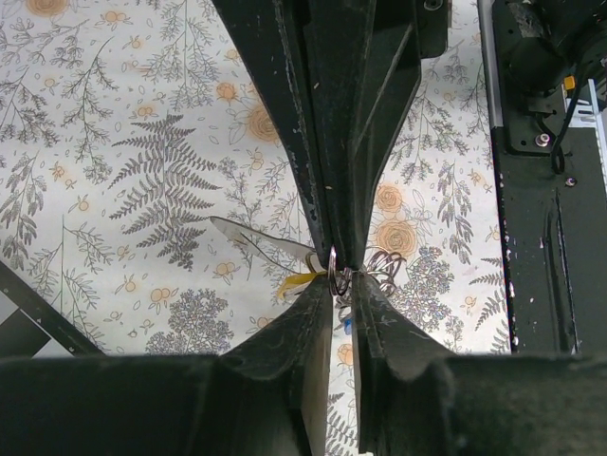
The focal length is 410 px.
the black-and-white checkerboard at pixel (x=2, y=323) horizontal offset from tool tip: Left 27cm.
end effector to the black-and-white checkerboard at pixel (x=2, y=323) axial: 7cm.
